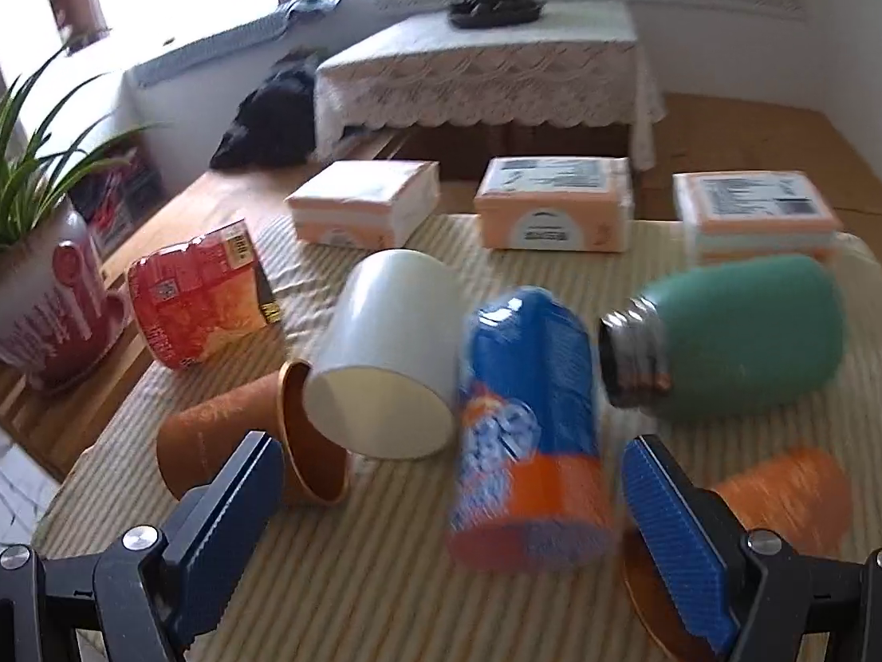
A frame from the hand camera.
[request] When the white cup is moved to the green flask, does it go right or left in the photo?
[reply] right
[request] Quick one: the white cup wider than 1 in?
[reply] yep
